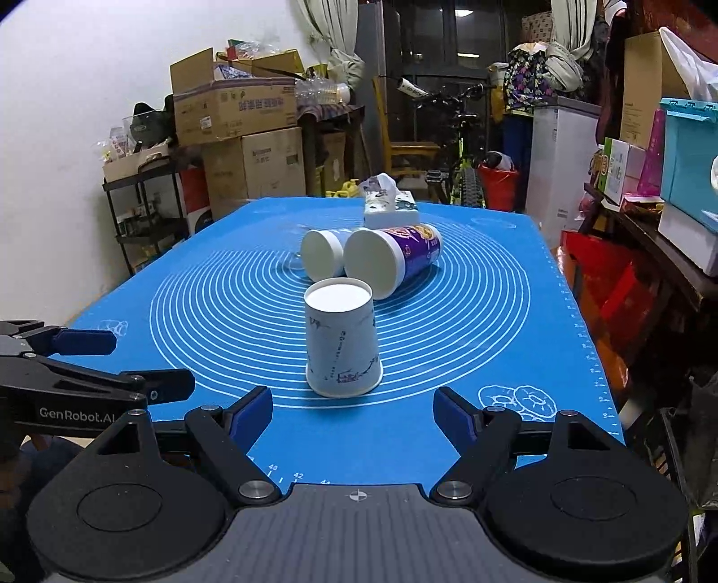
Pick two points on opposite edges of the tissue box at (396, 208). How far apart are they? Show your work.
Actual span: about 8.7 cm
Opposite edges: (364, 211), (417, 207)
Span in the image = sqrt((417 - 364)^2 + (211 - 207)^2) = 53 px
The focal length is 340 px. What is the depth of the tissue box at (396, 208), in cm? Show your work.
Depth = focal length * actual span / span in the image = 340 * 8.7 / 53 = 55.8 cm
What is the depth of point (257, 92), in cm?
103.6
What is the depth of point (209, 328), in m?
0.359
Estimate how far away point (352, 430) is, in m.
0.241
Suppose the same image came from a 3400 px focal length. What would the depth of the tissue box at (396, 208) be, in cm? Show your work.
Depth = focal length * actual span / span in the image = 3400 * 8.7 / 53 = 558.1 cm
